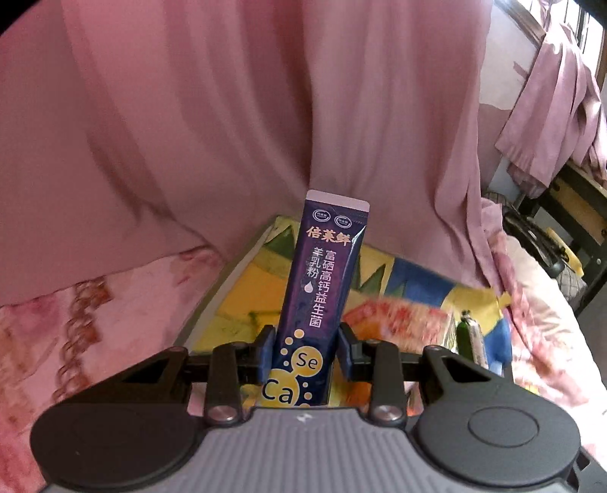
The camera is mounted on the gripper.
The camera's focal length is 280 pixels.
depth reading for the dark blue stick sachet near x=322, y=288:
14.9 cm
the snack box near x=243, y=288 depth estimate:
31.0 cm
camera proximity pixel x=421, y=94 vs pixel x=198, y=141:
Pixel x=198, y=141
